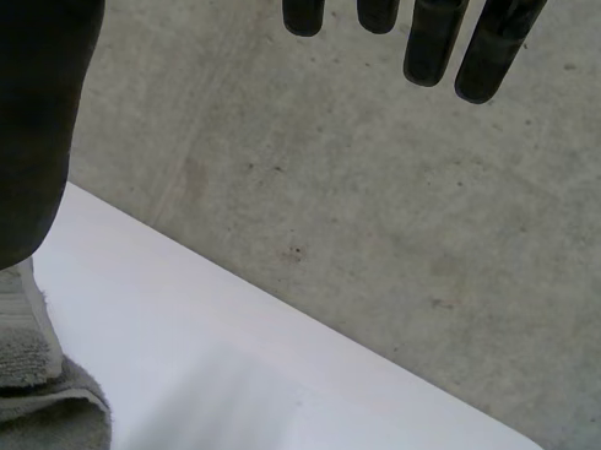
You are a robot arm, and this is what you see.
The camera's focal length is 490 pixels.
> How far away does point x=494, y=120 sit from the point where this was shot? Reply in plain English.
Along the camera's viewing axis, point x=494, y=120 is 60.6 centimetres out.
> Please compute the straight-line distance between point x=298, y=155 and point x=545, y=71. Reply in plain English.
The segment joining point x=298, y=155 and point x=545, y=71 has a length of 32.1 centimetres.
> Which is the far one, point x=298, y=155 or point x=55, y=287? Reply in plain English.
Of the pair point x=298, y=155 and point x=55, y=287, the one farther out is point x=298, y=155.
> How far do you reckon point x=276, y=26 is from point x=385, y=248? Reply in plain English.
The Euclidean distance from point x=276, y=26 to point x=385, y=248 measures 33.1 centimetres.
> Need depth of point x=389, y=49 from the camera. Reply in plain English.
Seen from the camera, point x=389, y=49 lies at a depth of 60.8 centimetres.
> Distance of point x=494, y=120 relative to point x=55, y=287? Reply in plain English.
The real-world distance between point x=55, y=287 and point x=494, y=120 is approximately 55.3 centimetres.
